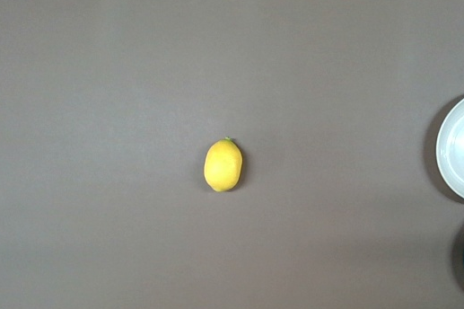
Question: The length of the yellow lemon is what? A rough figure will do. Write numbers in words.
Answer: nine centimetres

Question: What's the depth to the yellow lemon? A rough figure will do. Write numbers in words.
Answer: fifty-seven centimetres

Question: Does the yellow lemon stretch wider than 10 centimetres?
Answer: no

